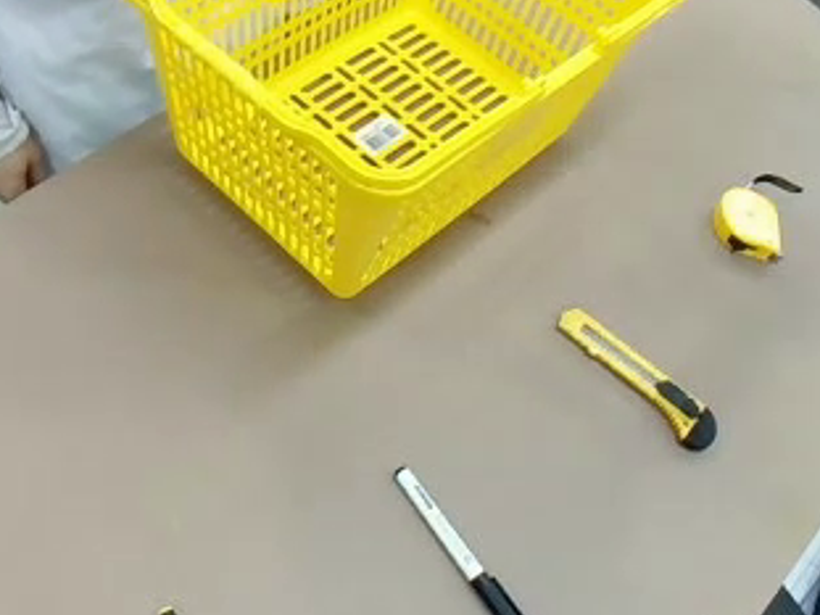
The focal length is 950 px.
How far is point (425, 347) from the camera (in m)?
0.682
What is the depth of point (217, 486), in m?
0.615
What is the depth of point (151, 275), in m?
0.669
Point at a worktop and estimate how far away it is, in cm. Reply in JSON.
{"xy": [43, 436], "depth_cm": 60.6}
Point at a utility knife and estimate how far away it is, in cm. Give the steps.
Position in the image: (639, 381)
Endpoints: (570, 308), (711, 443)
Span in the image = sqrt((711 - 570)^2 + (443 - 308)^2) = 195 px
Real span ≈ 14.8 cm
Distance from the camera = focal length * real span / span in the image = 950 * 14.8 / 195 = 72.1 cm
